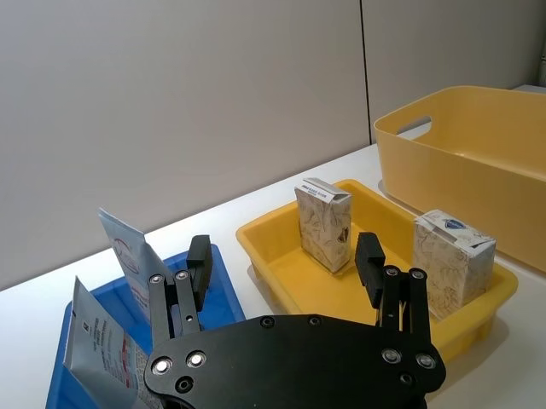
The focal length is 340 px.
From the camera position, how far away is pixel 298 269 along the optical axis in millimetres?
448

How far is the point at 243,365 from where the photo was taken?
0.347ft

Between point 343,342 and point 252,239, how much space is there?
13.04 inches

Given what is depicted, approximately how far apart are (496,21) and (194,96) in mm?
665

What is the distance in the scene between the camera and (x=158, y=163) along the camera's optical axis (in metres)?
0.528

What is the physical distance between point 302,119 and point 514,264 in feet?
1.311

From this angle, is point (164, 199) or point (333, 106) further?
point (333, 106)

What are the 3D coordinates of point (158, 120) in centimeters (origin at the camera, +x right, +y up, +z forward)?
(-17.1, 12.8, 50.3)

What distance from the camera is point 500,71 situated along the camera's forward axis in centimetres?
78.2

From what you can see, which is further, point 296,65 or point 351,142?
point 351,142

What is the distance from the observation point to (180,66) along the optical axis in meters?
0.487

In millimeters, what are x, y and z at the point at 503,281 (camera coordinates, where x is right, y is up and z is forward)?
(203, -66, 291)

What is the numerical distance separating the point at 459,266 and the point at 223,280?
229 mm

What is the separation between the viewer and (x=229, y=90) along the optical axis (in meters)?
0.537

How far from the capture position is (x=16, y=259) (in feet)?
1.599

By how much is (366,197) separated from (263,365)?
14.70 inches

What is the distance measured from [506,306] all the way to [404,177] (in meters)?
0.201

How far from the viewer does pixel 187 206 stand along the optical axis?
22.88 inches

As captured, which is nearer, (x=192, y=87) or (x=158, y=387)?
(x=158, y=387)

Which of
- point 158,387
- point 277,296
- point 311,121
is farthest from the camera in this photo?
point 311,121

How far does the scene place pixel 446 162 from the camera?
0.392 metres

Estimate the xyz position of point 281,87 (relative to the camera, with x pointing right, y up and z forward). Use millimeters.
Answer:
(15, 204, 577)

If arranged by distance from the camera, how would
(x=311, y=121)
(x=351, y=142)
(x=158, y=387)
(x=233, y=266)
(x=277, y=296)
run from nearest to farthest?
(x=158, y=387), (x=277, y=296), (x=233, y=266), (x=311, y=121), (x=351, y=142)
